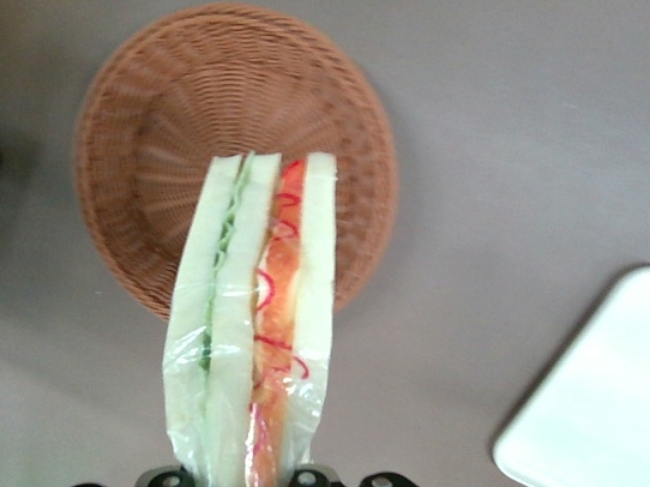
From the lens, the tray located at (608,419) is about 479 mm away.
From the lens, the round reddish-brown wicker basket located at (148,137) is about 448 mm away.
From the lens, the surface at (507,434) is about 494 mm away.
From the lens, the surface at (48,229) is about 500 mm away.
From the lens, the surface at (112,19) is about 438 mm away.
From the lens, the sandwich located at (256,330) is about 133 mm away.
